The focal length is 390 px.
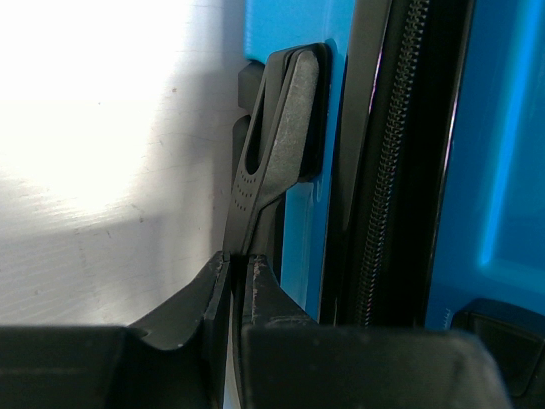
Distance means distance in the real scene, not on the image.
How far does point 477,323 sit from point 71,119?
0.17m

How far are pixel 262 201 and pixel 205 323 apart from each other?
0.06 meters

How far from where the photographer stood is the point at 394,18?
105 millimetres

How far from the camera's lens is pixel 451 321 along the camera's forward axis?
0.12m

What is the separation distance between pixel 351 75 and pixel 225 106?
104mm

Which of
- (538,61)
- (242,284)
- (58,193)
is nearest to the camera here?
(538,61)

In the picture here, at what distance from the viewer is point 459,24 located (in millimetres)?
106

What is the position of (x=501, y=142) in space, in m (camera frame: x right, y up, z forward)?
(0.063, 0.017, 0.112)

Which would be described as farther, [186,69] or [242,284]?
[186,69]

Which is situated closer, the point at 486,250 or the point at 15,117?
the point at 486,250

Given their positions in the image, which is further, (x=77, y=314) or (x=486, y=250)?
(x=77, y=314)

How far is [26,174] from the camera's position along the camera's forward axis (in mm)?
158

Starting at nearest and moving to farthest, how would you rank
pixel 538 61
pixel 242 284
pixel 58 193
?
pixel 538 61 → pixel 242 284 → pixel 58 193

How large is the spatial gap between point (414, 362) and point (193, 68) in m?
0.18

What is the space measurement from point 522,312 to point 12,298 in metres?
0.19

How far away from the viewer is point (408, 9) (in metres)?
0.10

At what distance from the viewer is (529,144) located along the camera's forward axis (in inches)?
4.29

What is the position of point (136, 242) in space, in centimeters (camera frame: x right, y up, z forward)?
(-6.9, -1.9, 19.6)

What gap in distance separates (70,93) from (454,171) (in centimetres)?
14.9

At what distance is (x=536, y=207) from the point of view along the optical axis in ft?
0.36

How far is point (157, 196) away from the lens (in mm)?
197

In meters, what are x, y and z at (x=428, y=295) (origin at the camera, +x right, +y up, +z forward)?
(0.048, -0.028, 0.122)

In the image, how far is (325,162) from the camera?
0.14m
